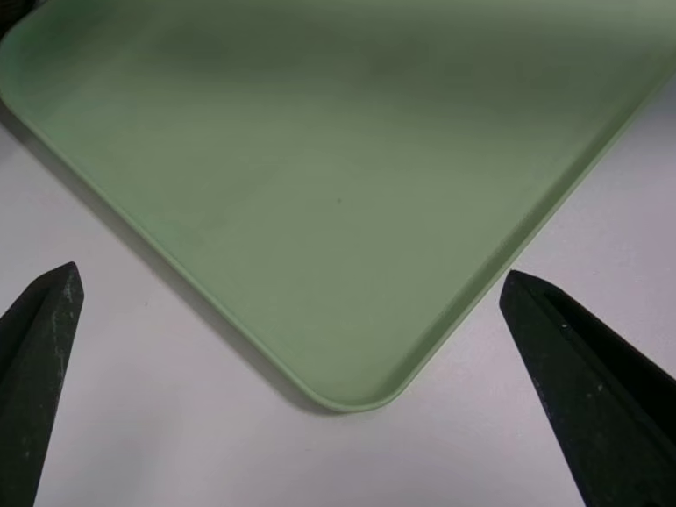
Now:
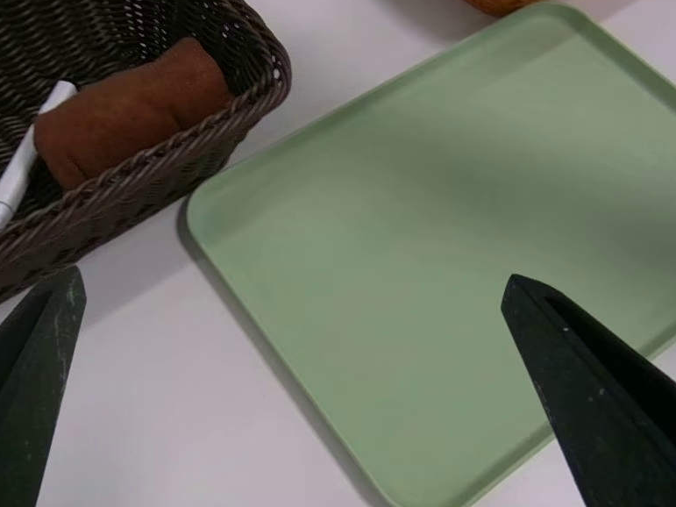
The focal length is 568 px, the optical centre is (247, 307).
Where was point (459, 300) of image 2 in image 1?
[363, 143]
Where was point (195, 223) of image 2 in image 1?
[9, 90]
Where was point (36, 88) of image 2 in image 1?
out of view
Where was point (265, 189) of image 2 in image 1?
[98, 31]
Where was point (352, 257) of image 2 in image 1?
[227, 108]
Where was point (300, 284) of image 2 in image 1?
[166, 153]
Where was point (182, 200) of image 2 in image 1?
out of view
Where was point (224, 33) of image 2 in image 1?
out of view
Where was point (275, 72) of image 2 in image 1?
out of view
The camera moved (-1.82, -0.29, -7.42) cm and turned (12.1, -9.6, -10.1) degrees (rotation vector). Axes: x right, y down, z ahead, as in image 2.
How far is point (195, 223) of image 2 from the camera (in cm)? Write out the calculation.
Same point in image 1: (9, 90)
Lens distortion: small
Without the rotation = (9, 90) rotated by (-12.1, 9.6, 10.1) degrees = (151, 200)
Shift in x = 151 - 195 = -44 px
Pixels from centre = 151 - 247 = -96 px
Depth = (focal length × move right - pixels from centre × move ahead) / shift = (568 × (-1.82) - (-96) × (-7.42)) / (-44) = (-1033.76 - 712.32) / (-44) = -1746.08 / (-44) = 39.7 cm
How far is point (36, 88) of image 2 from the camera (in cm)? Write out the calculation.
Same point in image 1: out of view, so can't triangulate
Estimated depth ≈ 42.5 cm
